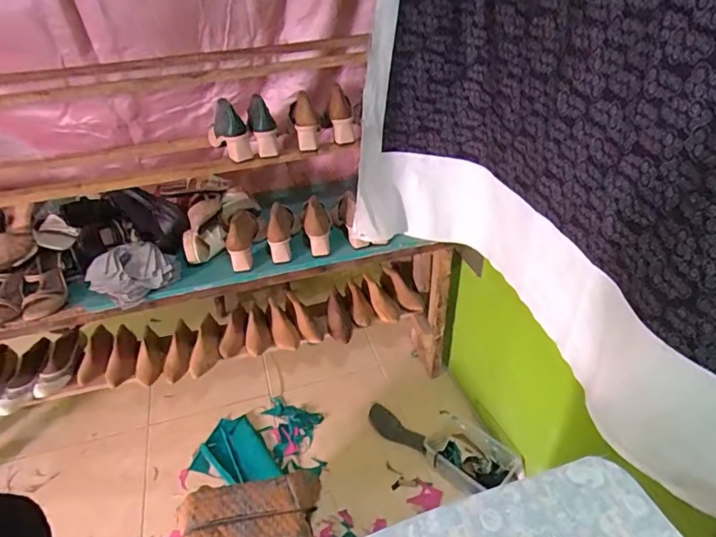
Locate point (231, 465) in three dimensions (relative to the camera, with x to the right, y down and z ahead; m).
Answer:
(-0.386, 0.598, 1.463)

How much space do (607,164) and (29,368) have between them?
1.733 m

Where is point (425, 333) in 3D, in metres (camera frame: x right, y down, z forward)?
(0.230, 0.221, 1.642)

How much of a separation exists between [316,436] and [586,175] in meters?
1.140

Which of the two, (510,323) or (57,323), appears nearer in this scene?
(57,323)

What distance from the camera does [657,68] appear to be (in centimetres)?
64.8

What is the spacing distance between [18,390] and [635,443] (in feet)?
5.197

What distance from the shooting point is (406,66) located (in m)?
1.166

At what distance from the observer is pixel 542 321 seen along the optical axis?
1.025 metres

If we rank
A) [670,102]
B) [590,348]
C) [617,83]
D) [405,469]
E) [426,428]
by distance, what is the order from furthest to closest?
1. [426,428]
2. [405,469]
3. [590,348]
4. [617,83]
5. [670,102]

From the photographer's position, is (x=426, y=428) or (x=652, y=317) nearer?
(x=652, y=317)

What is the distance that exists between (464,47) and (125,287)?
99.8 centimetres

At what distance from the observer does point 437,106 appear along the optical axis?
3.970 feet

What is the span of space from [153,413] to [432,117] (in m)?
1.318

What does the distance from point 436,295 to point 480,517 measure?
0.939 metres

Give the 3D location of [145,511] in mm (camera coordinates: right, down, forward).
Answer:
(-611, 699, 1383)

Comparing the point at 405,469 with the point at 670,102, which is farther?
the point at 405,469

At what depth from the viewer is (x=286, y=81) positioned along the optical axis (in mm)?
1386

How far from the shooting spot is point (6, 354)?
152.2 cm

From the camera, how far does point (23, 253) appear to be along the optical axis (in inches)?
47.98

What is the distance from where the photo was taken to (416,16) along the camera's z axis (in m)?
1.137

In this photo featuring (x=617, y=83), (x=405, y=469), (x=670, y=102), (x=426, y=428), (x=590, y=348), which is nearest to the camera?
(x=670, y=102)

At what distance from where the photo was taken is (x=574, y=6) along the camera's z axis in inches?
32.01
